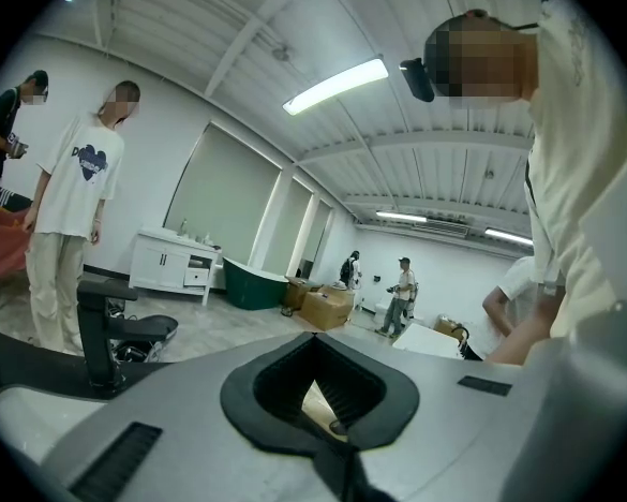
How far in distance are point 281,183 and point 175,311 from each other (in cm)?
280.4

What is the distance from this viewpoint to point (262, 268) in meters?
3.191

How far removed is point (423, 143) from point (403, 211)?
7.997 feet

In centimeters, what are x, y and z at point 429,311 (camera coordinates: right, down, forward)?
(306.2, 160.8, 359.5)

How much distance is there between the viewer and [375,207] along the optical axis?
164.35 inches

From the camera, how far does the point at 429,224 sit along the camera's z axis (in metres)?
3.629

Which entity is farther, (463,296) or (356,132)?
(463,296)

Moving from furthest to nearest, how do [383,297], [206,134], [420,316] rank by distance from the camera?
[383,297] > [420,316] > [206,134]

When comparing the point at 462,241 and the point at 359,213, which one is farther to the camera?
the point at 359,213

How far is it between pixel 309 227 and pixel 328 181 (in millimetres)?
1216

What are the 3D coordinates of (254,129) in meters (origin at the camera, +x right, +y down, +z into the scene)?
(-0.978, -2.019, 2.227)

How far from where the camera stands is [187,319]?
4.906ft

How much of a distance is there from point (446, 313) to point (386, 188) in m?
3.514

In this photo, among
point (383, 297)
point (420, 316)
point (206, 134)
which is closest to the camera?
point (206, 134)

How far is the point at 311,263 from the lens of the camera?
4504mm

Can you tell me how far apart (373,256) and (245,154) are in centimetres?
430.1

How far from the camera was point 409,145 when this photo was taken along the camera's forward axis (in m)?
1.658

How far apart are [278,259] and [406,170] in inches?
122.66

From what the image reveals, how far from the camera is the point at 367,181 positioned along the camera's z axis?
10.704 ft

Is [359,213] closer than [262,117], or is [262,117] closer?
[262,117]

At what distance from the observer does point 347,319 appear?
3478mm

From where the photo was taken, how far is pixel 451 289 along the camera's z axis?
3.361 m

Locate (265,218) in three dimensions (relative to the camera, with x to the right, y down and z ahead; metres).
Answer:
(-0.950, -0.646, 3.086)
